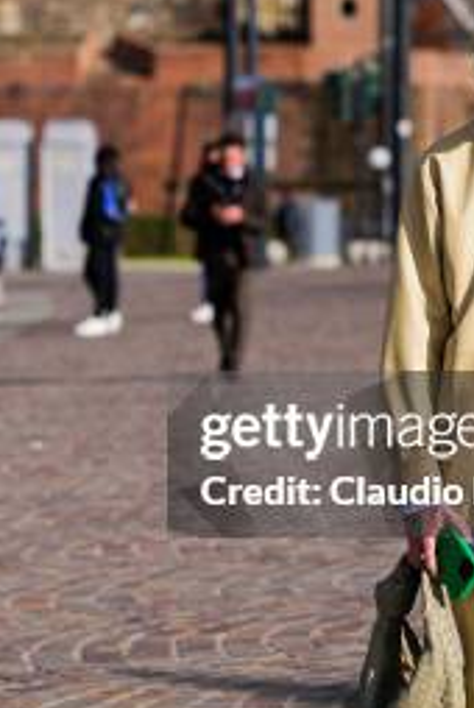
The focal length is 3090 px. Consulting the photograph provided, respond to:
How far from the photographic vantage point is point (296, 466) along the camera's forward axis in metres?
5.49

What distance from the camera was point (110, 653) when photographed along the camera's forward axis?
9384 millimetres

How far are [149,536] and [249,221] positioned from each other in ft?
27.1

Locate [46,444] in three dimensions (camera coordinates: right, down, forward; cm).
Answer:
(-102, 48, 1663)

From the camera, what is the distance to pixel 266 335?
2727cm

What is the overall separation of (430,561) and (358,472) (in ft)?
0.81

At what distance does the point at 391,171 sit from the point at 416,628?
4791 cm

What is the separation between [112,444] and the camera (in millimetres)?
16574

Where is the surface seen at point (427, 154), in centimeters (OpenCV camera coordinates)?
(34, -35, 546)

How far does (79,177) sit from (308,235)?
15.2 feet

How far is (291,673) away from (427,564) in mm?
3719

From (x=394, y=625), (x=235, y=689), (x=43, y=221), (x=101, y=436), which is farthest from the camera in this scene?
(x=43, y=221)

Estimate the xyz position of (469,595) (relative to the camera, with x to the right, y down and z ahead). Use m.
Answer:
(0.40, 0.42, 5.39)

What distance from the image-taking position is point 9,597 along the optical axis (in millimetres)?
10632

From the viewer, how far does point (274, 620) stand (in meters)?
10.0

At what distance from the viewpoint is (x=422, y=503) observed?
5293mm

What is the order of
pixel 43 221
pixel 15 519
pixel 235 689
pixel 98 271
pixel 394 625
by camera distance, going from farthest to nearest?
pixel 43 221 → pixel 98 271 → pixel 15 519 → pixel 235 689 → pixel 394 625

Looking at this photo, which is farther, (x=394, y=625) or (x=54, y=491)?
(x=54, y=491)

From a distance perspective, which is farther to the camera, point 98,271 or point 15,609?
point 98,271

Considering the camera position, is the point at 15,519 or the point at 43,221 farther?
the point at 43,221

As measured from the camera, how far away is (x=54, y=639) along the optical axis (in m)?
9.66

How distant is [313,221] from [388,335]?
160ft

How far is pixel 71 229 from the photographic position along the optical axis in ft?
176
